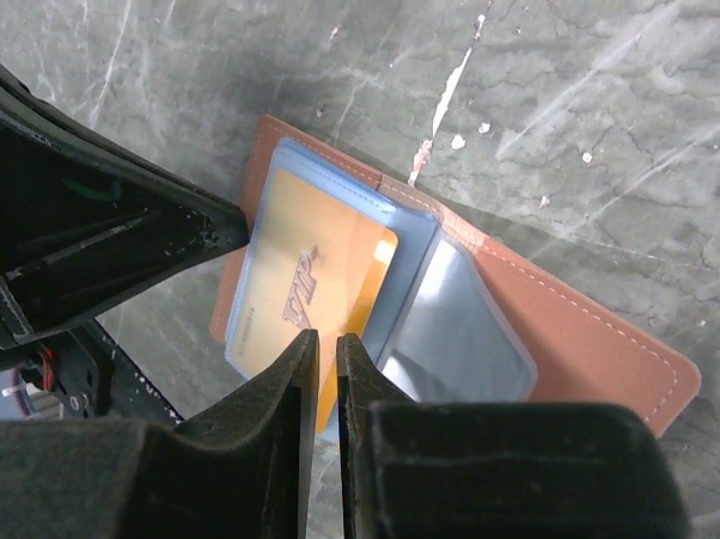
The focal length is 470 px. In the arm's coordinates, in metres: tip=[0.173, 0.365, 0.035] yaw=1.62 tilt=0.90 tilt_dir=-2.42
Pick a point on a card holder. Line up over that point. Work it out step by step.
Card holder: pixel (591, 355)
Going straight down, the gripper lands at: (355, 328)
Error right in the image ≈ 0.069 m
Error up in the image ≈ 0.003 m
Image right, in the arm's axes = (cos(yaw), sin(yaw)) = (cos(1.62), sin(1.62)) = (-0.049, 0.999)
Image up, in the arm's axes = (-sin(yaw), cos(yaw)) = (-0.999, -0.049)
Move = error right × image right + error up × image up = 0.069 × (-0.049, 0.999) + 0.003 × (-0.999, -0.049) = (-0.006, 0.069) m
Target = tip + move = (0.173, 0.365) + (-0.006, 0.069) = (0.167, 0.434) m
Distance to move = √((-0.006)² + 0.069²) = 0.069 m
Lined up before the move (within 0.02 m)? 0.069 ≥ 0.02, so no
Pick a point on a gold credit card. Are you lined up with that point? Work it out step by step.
Gold credit card: pixel (319, 257)
Going straight down, the gripper lands at: (355, 328)
Error right in the image ≈ -0.014 m
Error up in the image ≈ 0.022 m
Image right, in the arm's axes = (cos(yaw), sin(yaw)) = (cos(1.62), sin(1.62)) = (-0.049, 0.999)
Image up, in the arm's axes = (-sin(yaw), cos(yaw)) = (-0.999, -0.049)
Move = error right × image right + error up × image up = -0.014 × (-0.049, 0.999) + 0.022 × (-0.999, -0.049) = (-0.021, -0.015) m
Target = tip + move = (0.173, 0.365) + (-0.021, -0.015) = (0.152, 0.350) m
Distance to move = √((-0.021)² + (-0.015)²) = 0.026 m
Lined up (within 0.02 m)? 0.026 ≥ 0.02, so no
